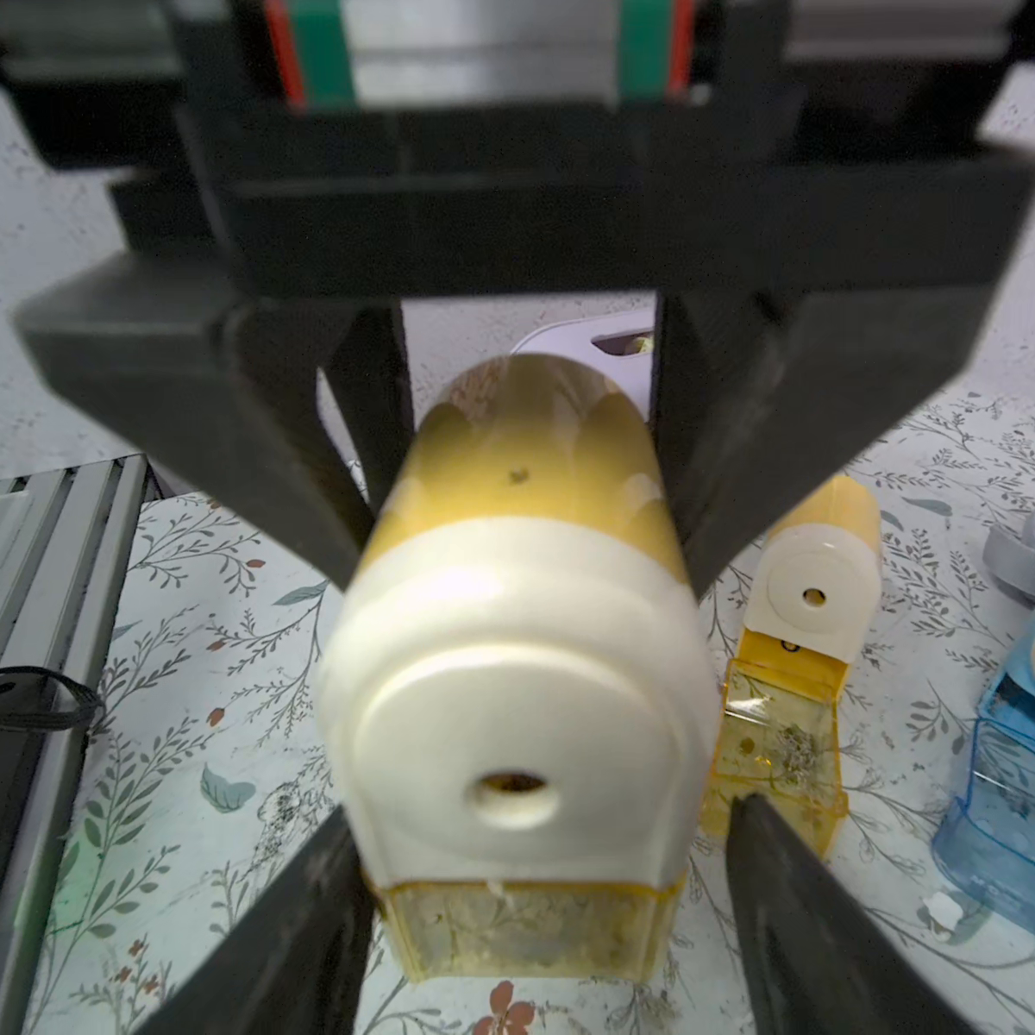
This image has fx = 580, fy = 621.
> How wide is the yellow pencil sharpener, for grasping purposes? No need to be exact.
4 centimetres
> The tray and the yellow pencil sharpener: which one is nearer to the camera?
the yellow pencil sharpener
